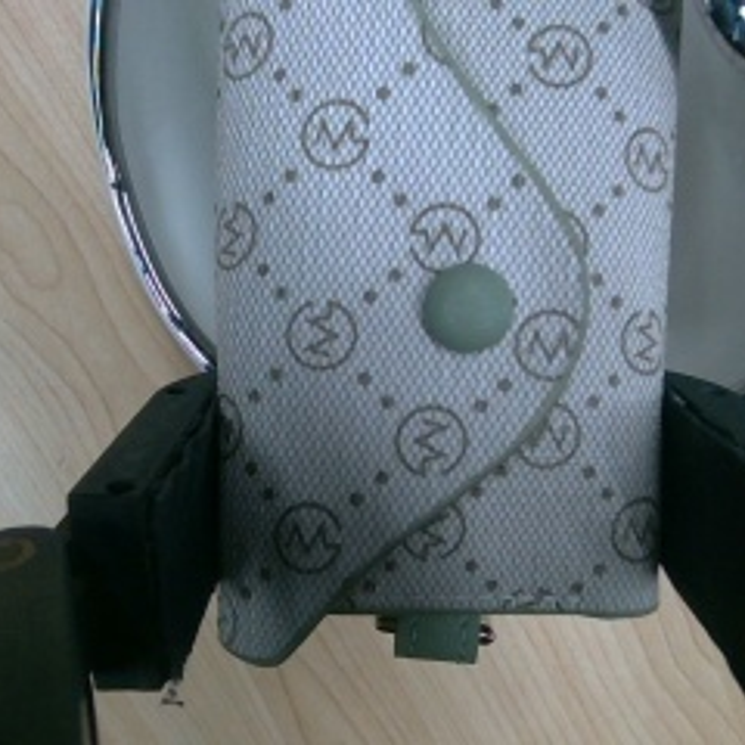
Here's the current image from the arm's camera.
> Judging by the image, how wide do you think the snap button is (centimeters)?
1.0 cm
> What depth would a depth sensor at the camera report for the snap button?
1. 7.6 cm 2. 4.9 cm 3. 11.7 cm
1
